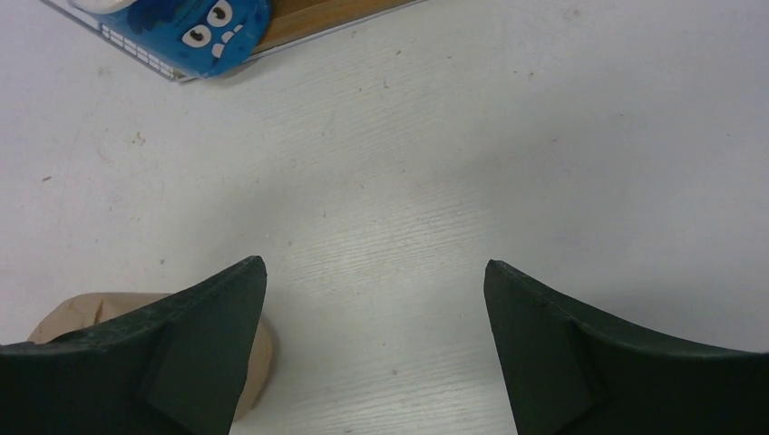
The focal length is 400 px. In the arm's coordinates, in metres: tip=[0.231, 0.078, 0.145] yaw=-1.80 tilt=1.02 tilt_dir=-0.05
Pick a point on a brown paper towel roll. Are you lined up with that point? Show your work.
Brown paper towel roll: pixel (86, 310)
Spot straight below the gripper: (432, 265)
Error right in the image ≈ -0.185 m
Error up in the image ≈ -0.026 m
Image right, in the arm's axes = (cos(yaw), sin(yaw)) = (cos(-1.80), sin(-1.80)) = (-0.227, -0.974)
Image up, in the arm's axes = (-sin(yaw), cos(yaw)) = (0.974, -0.227)
Move = error right × image right + error up × image up = -0.185 × (-0.227, -0.974) + (-0.026) × (0.974, -0.227) = (0.017, 0.186) m
New position = tip + move = (0.231, 0.078) + (0.017, 0.186) = (0.248, 0.264) m
Distance to move = √(0.017² + 0.186²) = 0.187 m
Lined up (within 0.02 m)? 0.187 ≥ 0.02, so no
